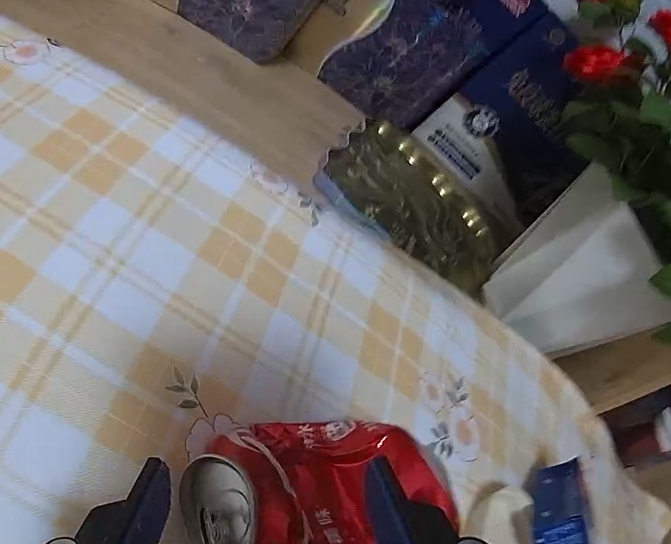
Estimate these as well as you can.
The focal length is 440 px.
If I'm looking through this camera, how far away is point (45,21), in inches? Just the number.
11.0
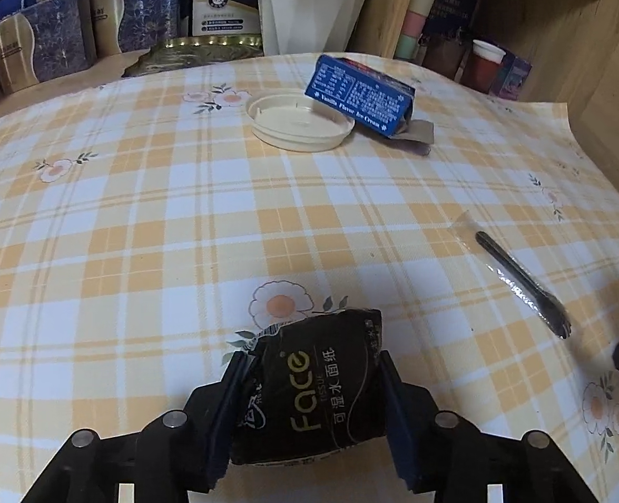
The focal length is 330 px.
If I'm looking through this camera, how far away is point (145,47), in inches? Just the number.
18.6
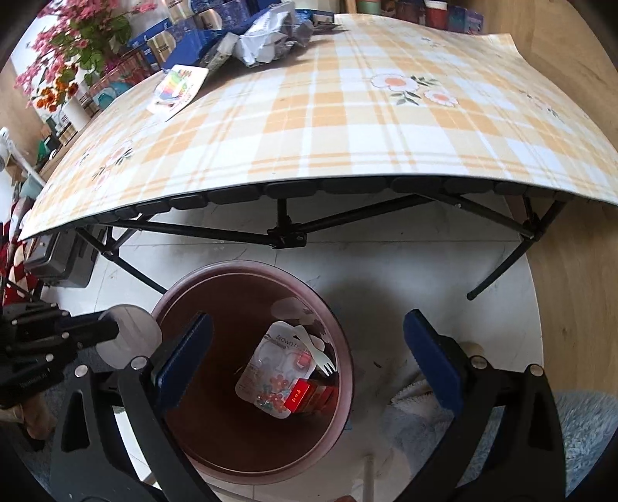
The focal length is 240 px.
If I'm looking through this camera, how far away is point (406,136), in inches? Just the number.
4.3
